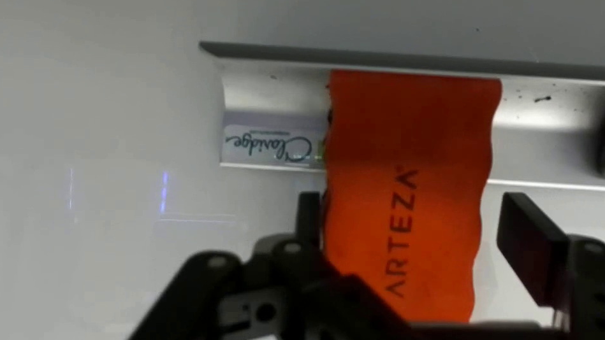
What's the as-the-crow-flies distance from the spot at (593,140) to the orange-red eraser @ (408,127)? 9.7cm
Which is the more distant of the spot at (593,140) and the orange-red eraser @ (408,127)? The spot at (593,140)
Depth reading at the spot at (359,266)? 15.5cm
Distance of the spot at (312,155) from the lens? 19.5cm
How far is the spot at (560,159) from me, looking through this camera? 19.2cm
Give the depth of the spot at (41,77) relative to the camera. 22.0cm
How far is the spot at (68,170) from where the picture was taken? 22.3cm
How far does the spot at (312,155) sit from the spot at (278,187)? 2.8cm
